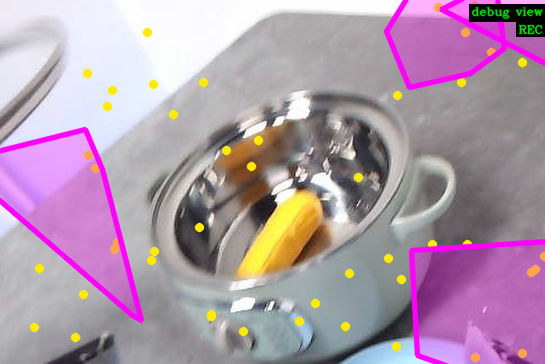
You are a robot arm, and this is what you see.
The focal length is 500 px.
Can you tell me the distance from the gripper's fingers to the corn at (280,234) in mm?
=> The gap is 335 mm.
